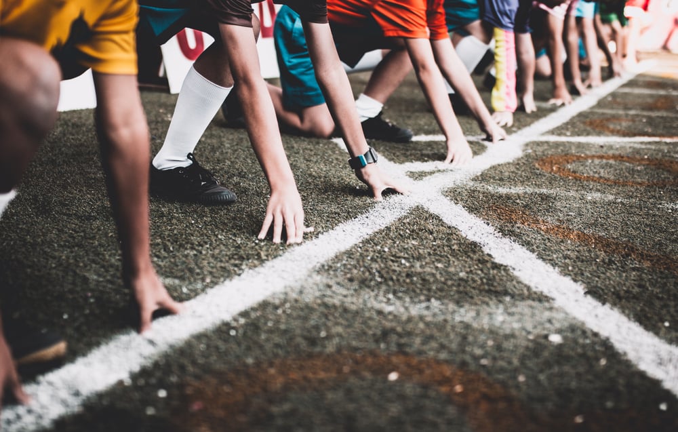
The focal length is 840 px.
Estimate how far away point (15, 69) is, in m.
1.350
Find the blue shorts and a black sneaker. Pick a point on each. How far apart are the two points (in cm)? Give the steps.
Blue shorts: pixel (295, 62), depth ≈ 282.9 cm
Black sneaker: pixel (190, 184), depth ≈ 213.1 cm
Offset in the image plane ≈ 49.7 cm
Depth offset = 282.9 − 213.1 = 69.8 cm
Distance = √(offset in the image plane² + depth offset²) = √(49.7² + 69.8²) = 85.7 cm
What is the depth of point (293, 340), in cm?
152.6
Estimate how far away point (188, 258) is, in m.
1.787
